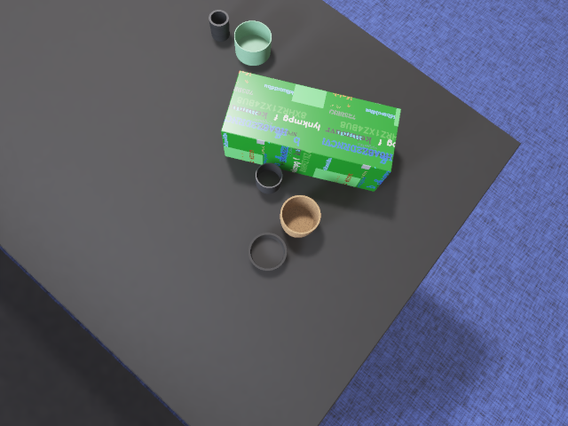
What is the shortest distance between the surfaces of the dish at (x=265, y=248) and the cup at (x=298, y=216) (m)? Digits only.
0.012
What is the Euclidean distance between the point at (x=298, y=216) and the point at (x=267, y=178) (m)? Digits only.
0.079
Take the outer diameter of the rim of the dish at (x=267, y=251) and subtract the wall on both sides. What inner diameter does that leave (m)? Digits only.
0.051
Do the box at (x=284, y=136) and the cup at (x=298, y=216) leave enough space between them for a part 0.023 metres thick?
Yes.
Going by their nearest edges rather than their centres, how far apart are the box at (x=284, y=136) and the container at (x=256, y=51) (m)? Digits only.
0.072
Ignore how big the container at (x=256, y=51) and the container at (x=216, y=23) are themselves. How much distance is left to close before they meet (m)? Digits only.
0.018
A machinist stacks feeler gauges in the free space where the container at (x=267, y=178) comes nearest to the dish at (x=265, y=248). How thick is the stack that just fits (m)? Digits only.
0.066
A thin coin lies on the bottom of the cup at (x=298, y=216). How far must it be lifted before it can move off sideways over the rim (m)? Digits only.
0.037
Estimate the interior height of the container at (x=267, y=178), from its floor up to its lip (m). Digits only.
0.027
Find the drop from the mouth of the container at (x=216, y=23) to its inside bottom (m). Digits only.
0.036
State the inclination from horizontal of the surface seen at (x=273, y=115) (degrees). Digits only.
0
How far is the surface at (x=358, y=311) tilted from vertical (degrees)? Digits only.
90
